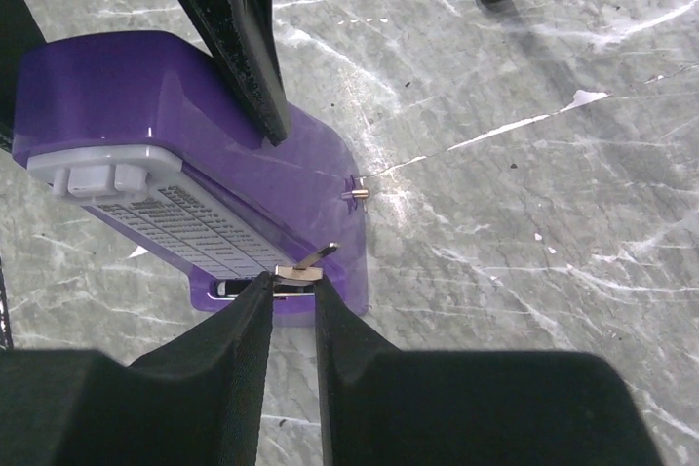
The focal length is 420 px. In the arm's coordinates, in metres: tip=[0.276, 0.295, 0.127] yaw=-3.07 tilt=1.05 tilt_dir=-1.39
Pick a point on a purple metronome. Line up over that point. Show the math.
Purple metronome: at (140, 141)
Going straight down, the gripper lands at: (291, 283)
Gap right in the picture ≈ -0.011 m
Gap up in the picture ≈ 0.024 m
Picture right, in the arm's axes = (cos(yaw), sin(yaw)) = (cos(-3.07), sin(-3.07)) = (-0.997, -0.072)
Picture up, in the arm's axes = (-sin(yaw), cos(yaw)) = (0.072, -0.997)
Move = gap right × picture right + gap up × picture up = -0.011 × (-0.997, -0.072) + 0.024 × (0.072, -0.997) = (0.013, -0.023) m
Goal = tip + move = (0.276, 0.295) + (0.013, -0.023) = (0.289, 0.272) m
Length of the move = √(0.013² + (-0.023)²) = 0.026 m
Already lined up (within 0.02 m)? 0.026 ≥ 0.02, so no
